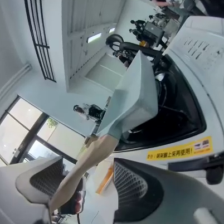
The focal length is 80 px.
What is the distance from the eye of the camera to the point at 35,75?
2.565m

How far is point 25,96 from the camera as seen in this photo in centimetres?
215.9

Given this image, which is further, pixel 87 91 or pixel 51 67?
pixel 87 91

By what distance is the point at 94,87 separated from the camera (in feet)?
11.478

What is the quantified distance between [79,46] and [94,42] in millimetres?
1369

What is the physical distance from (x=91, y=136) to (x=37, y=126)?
6.602ft

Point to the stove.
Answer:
(219, 109)

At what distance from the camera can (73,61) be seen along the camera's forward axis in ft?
8.489

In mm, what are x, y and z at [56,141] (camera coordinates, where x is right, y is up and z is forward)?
(-1879, -1026, 2344)

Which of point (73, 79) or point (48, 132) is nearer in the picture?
point (48, 132)

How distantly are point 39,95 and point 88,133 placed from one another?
7.953 ft

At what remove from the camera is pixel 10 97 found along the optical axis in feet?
5.788

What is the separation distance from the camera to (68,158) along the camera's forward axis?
2294 millimetres

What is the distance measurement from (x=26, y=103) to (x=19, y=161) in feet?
7.623

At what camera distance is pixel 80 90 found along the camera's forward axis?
3.164m

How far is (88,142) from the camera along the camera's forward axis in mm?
2422

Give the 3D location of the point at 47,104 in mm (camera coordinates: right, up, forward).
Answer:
(-2325, 312, 2448)

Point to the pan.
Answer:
(133, 101)

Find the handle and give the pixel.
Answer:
(80, 167)
